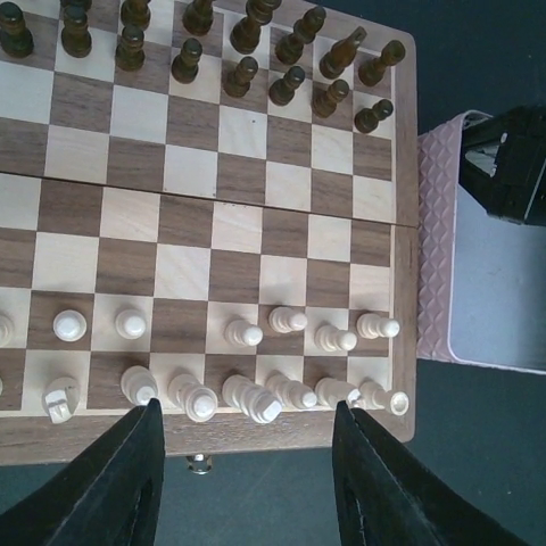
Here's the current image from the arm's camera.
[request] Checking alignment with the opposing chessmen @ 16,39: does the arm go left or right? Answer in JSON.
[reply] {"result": "left"}
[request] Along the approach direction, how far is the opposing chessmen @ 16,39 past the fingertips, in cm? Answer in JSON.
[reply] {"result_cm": 17.3}
